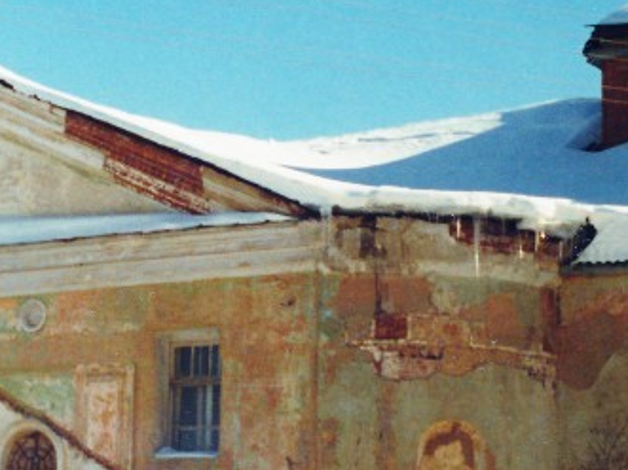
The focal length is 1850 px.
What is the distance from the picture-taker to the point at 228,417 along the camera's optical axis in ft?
71.8

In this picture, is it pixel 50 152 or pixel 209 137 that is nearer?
pixel 50 152

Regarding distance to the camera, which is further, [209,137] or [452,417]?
[209,137]

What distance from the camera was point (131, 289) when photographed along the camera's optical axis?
22896 millimetres

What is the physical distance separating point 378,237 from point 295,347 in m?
1.62

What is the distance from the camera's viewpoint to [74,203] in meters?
23.7

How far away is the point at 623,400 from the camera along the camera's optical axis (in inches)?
896

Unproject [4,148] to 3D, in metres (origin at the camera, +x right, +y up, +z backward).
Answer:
(-4.08, 1.14, -24.46)

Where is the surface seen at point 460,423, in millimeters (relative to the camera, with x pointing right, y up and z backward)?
(1724, -2227, -21810)

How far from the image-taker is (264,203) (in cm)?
2215

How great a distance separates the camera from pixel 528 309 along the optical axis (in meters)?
22.7

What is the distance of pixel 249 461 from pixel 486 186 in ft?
21.3

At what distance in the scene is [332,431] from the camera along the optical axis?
838 inches

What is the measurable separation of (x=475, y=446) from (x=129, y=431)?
13.8 ft

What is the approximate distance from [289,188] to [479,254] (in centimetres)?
240

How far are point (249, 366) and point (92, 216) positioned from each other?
3117 millimetres

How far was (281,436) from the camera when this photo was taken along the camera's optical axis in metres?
21.5

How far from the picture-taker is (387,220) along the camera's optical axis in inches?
859

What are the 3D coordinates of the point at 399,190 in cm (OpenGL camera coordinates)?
(102, 53, -2209)

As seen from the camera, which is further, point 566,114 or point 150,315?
point 566,114

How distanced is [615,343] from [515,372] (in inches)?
56.7
